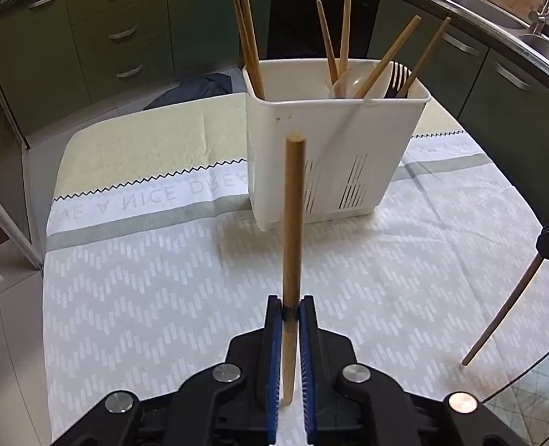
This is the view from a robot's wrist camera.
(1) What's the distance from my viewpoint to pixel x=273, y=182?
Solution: Roughly 28.2 cm.
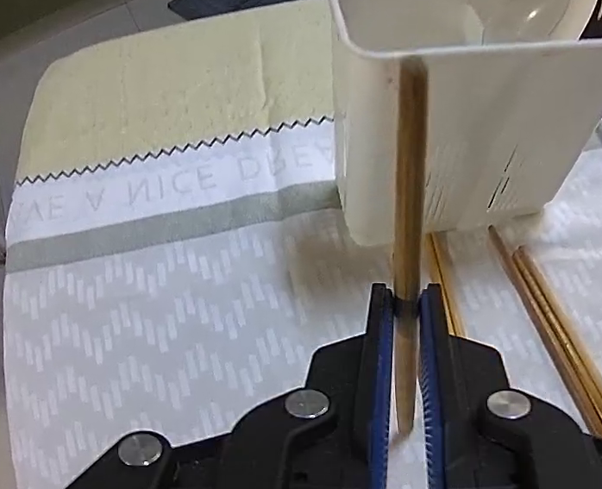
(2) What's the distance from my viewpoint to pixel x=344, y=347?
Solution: Roughly 10.3 cm.
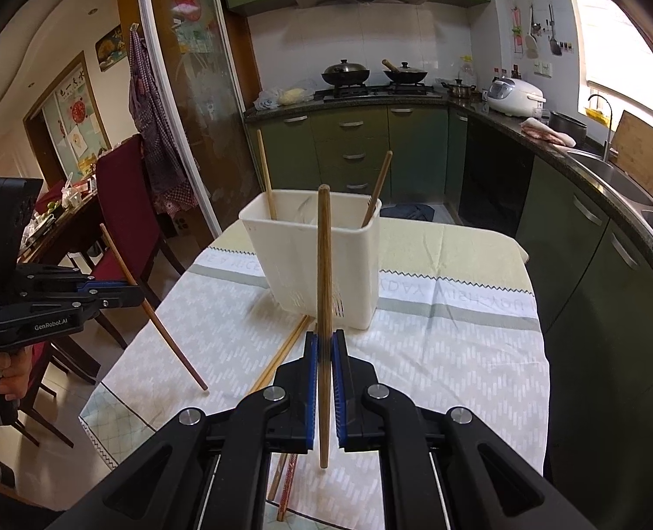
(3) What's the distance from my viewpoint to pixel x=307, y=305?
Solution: Roughly 33.8 cm.
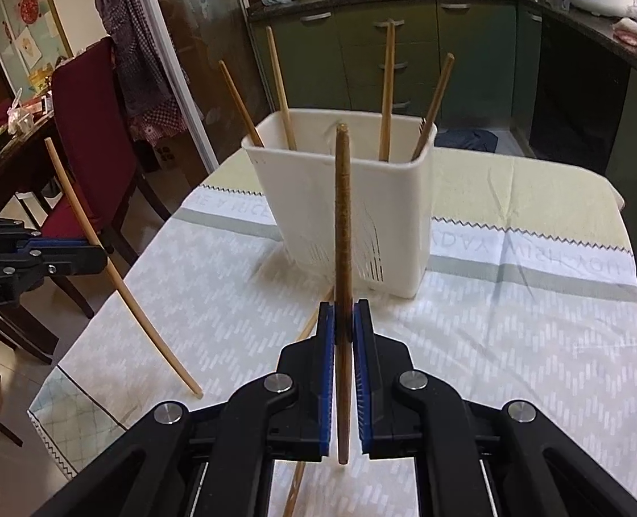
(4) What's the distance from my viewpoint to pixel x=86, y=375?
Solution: Roughly 33.2 cm.
